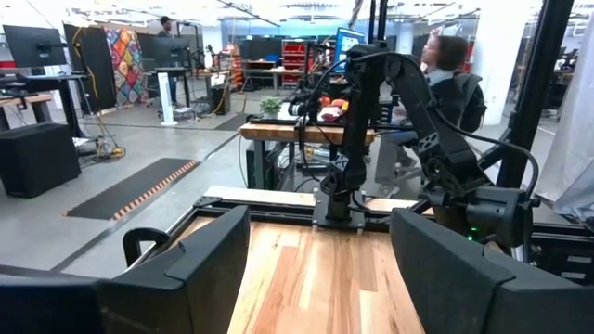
Given the surface at [139, 224] and the surface at [479, 202], return the one farther from the camera. Probably the surface at [139, 224].
What distance separates the surface at [83, 207] from the camera? Maybe 8.2 ft.
I want the one farther from the camera, the surface at [78, 38] or the surface at [295, 251]. The surface at [78, 38] is further.
What's the distance from my viewpoint to the surface at [559, 178]? It's about 8.4 ft away.
Let me know whether the surface at [332, 23] is farther from the camera than 8.1 ft. Yes
